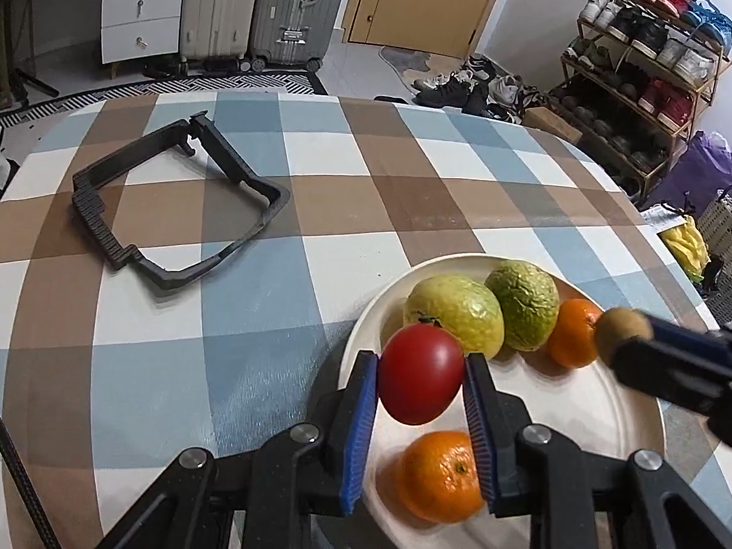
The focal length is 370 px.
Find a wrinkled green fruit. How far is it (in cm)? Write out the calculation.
Position in the image: (521, 294)
Endpoints: (512, 260), (541, 346)
Size in the image = √((541 - 512)² + (346 - 260)²) = 91 px
True size ≈ 5.1 cm
Depth = focal length · true size / size in the image = 370 · 5.1 / 91 = 20.7 cm
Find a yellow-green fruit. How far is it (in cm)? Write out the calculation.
Position in the image: (461, 313)
Endpoints: (412, 288), (504, 332)
Size in the image = √((504 - 412)² + (332 - 288)²) = 102 px
True size ≈ 4.9 cm
Depth = focal length · true size / size in the image = 370 · 4.9 / 102 = 17.8 cm
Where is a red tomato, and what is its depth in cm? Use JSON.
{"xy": [421, 381], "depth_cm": 11.0}
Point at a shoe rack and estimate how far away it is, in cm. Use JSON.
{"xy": [643, 59], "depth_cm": 122.9}
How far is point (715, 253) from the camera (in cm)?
83.0
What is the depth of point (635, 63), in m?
1.273
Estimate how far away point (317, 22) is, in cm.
125.7
